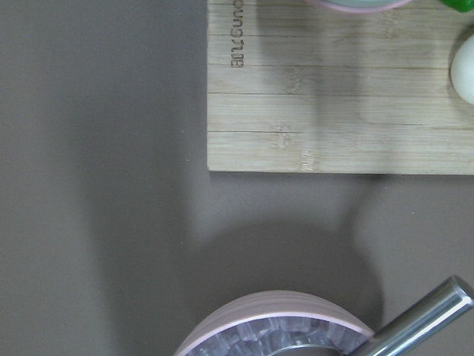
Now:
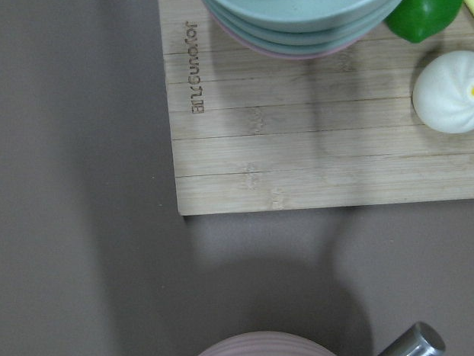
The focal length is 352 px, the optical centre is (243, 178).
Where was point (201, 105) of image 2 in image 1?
[241, 59]
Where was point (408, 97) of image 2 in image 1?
[446, 69]
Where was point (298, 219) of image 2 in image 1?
[323, 184]
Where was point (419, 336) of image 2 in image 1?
[456, 287]
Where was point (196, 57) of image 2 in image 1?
[241, 10]
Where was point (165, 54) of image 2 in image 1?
[210, 4]
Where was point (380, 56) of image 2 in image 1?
[423, 26]
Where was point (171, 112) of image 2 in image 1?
[210, 64]
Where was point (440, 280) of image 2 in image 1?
[455, 255]
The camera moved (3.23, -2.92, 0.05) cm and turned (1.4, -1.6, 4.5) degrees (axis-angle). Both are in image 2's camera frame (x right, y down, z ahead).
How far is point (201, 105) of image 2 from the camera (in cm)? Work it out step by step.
Match in image 1: (241, 59)
Lens distortion: small
Without the rotation = (241, 59) rotated by (-1.4, 1.6, -4.5) degrees = (242, 69)
Disparity in x = 242 - 201 = 41 px
Pixels from centre = 242 - 243 = -1 px
Depth = (focal length * move right - pixels from centre * move ahead) / disparity = (352 * 3.23 - (-1) * 0.05) / 41 = (1136.96 - (-0.05)) / 41 = 1137.01 / 41 = 27.7 cm
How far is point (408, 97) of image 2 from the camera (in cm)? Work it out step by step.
Match in image 1: (446, 69)
Lens distortion: small
Without the rotation = (446, 69) rotated by (-1.4, 1.6, -4.5) degrees = (449, 61)
Disparity in x = 449 - 408 = 41 px
Pixels from centre = 449 - 243 = 206 px
Depth = (focal length * move right - pixels from centre * move ahead) / disparity = (352 * 3.23 - 206 * 0.05) / 41 = (1136.96 - 10.3) / 41 = 1126.66 / 41 = 27.5 cm
